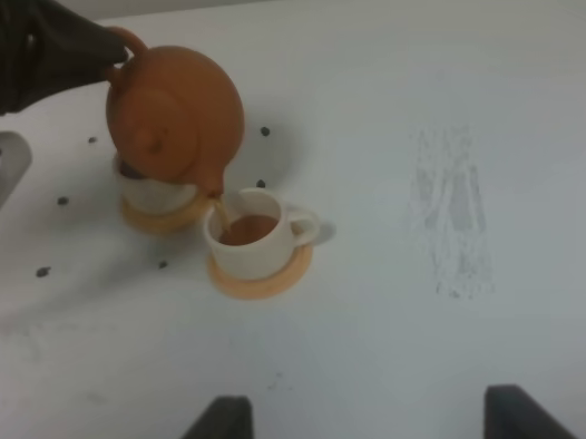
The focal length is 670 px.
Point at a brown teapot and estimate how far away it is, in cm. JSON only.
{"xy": [174, 105], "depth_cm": 36.0}
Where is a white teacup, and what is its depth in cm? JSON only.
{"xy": [253, 261], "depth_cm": 43.1}
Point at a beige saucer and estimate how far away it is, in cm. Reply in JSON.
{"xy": [267, 286], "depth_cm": 44.8}
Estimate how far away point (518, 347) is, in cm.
39.7
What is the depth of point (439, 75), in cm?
58.0
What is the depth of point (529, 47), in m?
0.589
